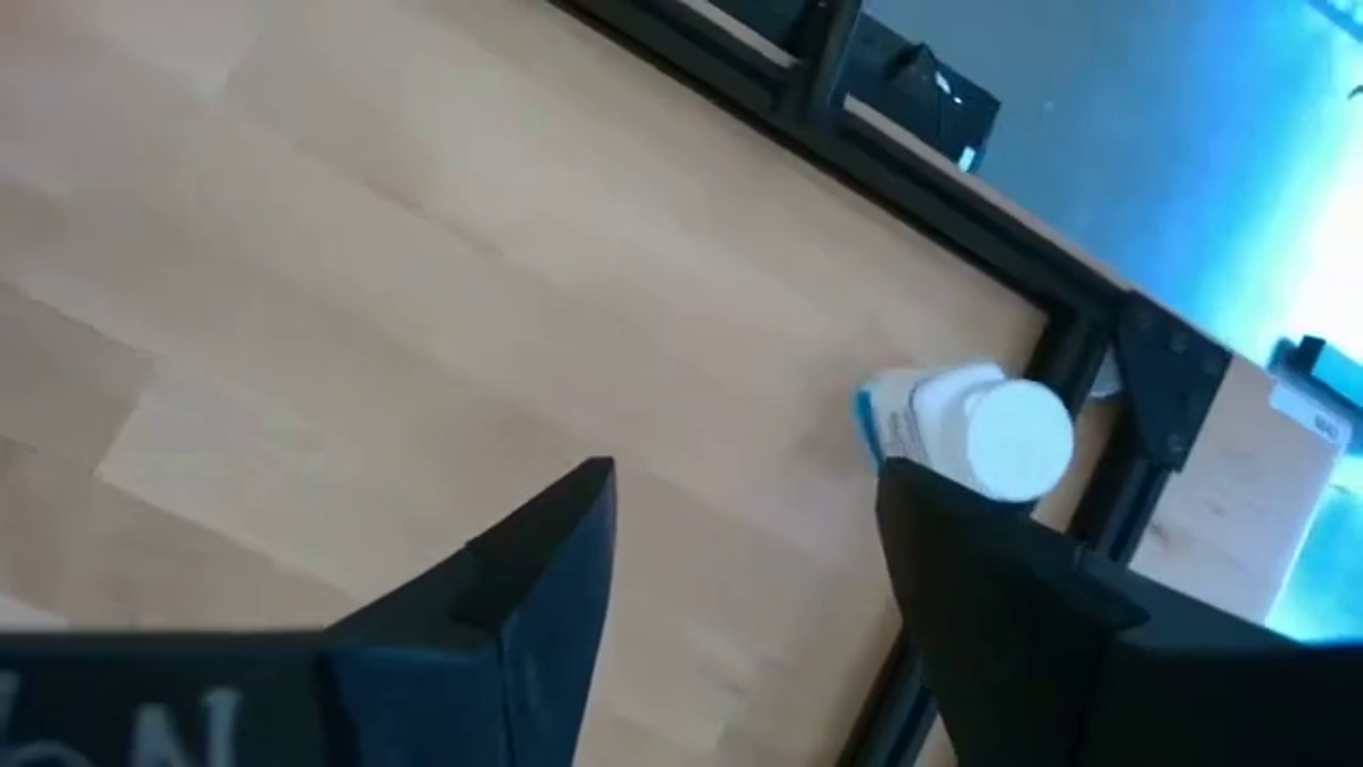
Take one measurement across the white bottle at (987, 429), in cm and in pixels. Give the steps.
True size ≈ 8.3 cm
Edge pixels: (859, 392), (1072, 454)
Size in pixels = √((1072 − 859)² + (454 − 392)²) = 222 px
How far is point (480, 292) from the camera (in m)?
0.273
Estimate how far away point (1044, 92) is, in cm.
125.8
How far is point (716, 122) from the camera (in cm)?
29.1
